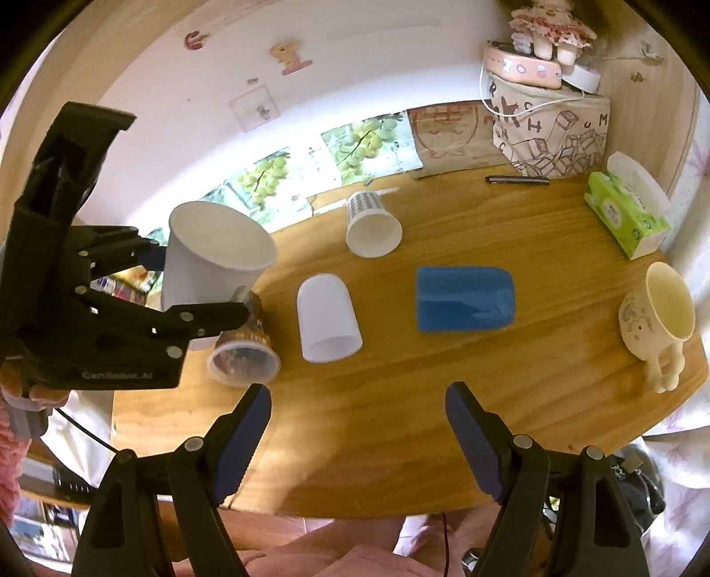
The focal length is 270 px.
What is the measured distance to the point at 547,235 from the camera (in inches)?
12.04

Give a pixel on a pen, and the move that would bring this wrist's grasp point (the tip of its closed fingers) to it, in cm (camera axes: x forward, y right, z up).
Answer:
(517, 179), offset (22.2, 25.5, 25.4)

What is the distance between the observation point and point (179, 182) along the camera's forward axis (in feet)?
1.40

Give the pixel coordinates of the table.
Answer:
(444, 400)

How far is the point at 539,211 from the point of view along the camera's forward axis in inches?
12.80

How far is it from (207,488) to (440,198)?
1.440ft

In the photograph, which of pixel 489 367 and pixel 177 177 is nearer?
pixel 489 367

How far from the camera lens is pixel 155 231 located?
0.52m

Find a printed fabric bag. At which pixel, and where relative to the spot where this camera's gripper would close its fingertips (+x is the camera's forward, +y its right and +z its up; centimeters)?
(550, 129), offset (13.0, 28.1, 30.8)

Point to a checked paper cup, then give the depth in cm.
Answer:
(371, 222), 33.1 cm

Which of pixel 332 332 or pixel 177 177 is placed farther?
pixel 177 177

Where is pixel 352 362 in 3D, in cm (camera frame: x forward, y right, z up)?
(31.7, -0.9, -5.7)

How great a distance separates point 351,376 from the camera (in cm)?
31.0

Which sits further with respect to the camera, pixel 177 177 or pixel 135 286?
pixel 135 286

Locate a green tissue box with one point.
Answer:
[626,213]

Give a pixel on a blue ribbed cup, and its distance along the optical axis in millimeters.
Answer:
(464, 298), 250 millimeters

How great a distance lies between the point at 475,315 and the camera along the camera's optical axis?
25.0 centimetres

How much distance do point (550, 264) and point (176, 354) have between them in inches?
15.16

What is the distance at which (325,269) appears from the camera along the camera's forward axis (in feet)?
1.29

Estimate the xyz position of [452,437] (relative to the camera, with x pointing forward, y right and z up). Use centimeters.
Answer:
(24.7, 9.4, -12.5)

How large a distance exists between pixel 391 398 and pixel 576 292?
26.4 centimetres

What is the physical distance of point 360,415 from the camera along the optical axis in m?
0.29

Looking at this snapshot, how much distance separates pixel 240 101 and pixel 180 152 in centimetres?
15.9
